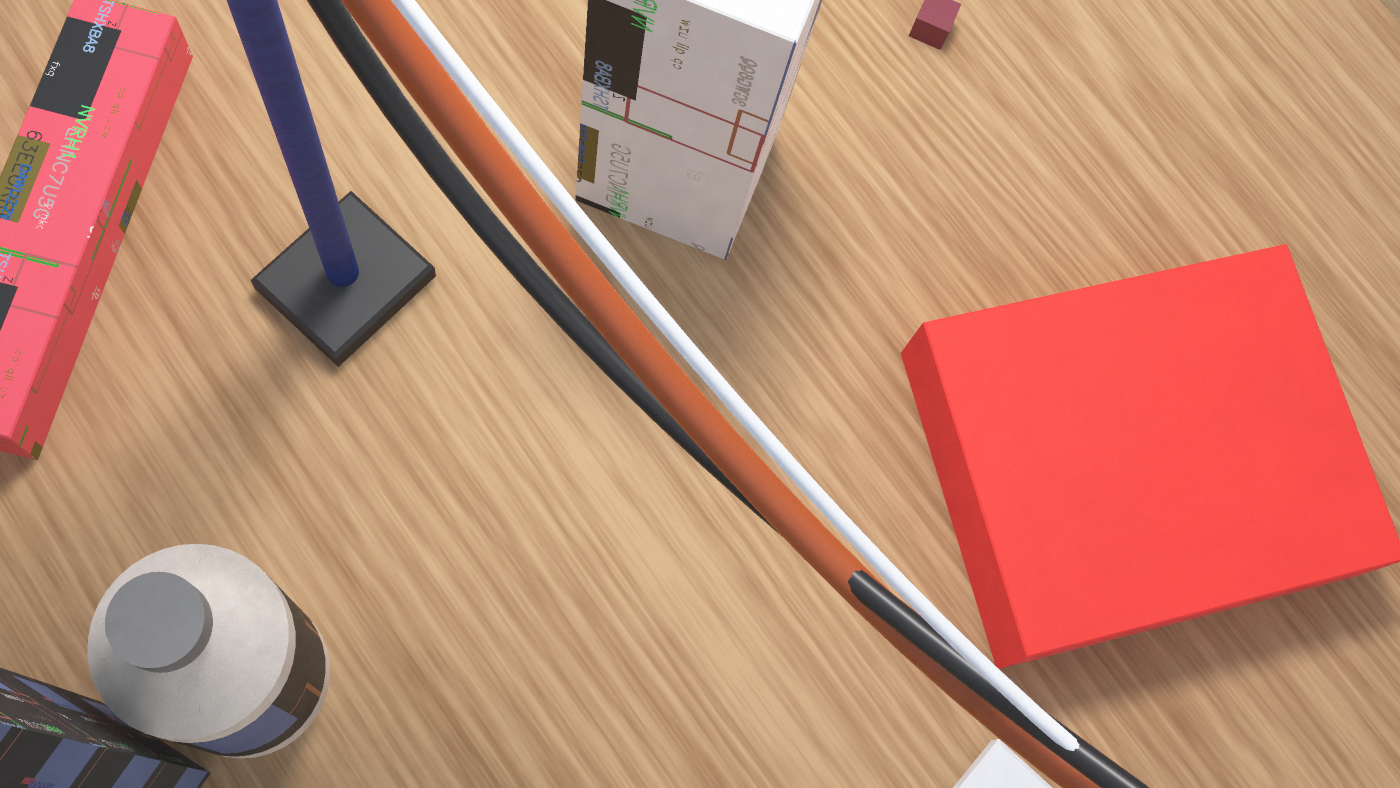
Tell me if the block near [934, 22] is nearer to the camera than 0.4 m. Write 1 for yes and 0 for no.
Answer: 0
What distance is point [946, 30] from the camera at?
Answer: Point [946, 30] lies at roughly 0.727 m from the camera.
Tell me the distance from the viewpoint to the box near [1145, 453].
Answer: From the viewpoint of this photo, the box near [1145, 453] is 0.646 m away.
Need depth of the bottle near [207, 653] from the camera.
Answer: The distance from the camera to the bottle near [207, 653] is 0.490 m.
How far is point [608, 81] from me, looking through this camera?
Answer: Along the camera's viewing axis, point [608, 81] is 0.583 m out.
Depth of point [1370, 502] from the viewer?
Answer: The distance between the camera and point [1370, 502] comes out to 0.651 m.
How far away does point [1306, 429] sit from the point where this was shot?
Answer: Looking through the camera, point [1306, 429] is about 0.657 m away.
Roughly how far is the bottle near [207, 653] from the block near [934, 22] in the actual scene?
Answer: In the real scene, the bottle near [207, 653] and the block near [934, 22] are separated by 0.445 m, point to point.
